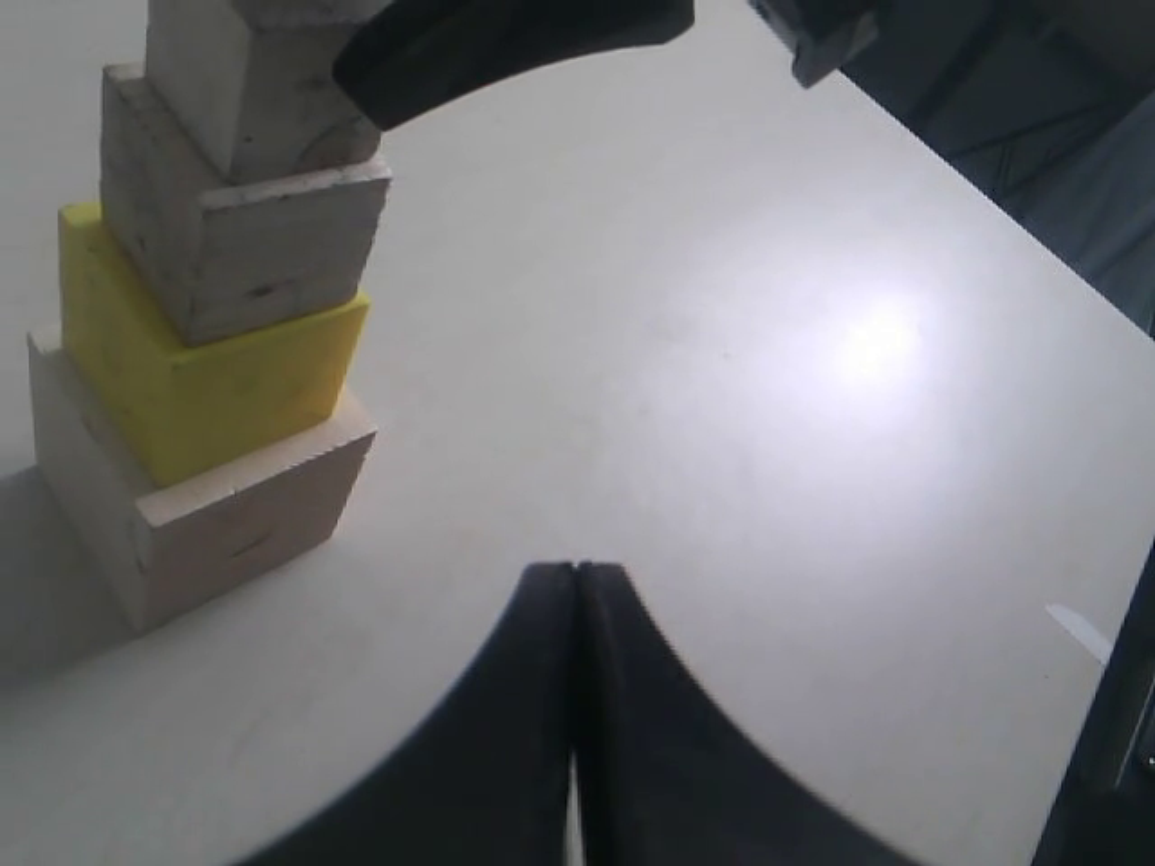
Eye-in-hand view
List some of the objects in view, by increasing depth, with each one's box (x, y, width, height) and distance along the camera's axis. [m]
white block: [146, 0, 242, 182]; 0.183 m
white block: [101, 65, 289, 280]; 0.208 m
yellow block: [60, 204, 310, 281]; 0.243 m
white block: [29, 328, 346, 302]; 0.274 m

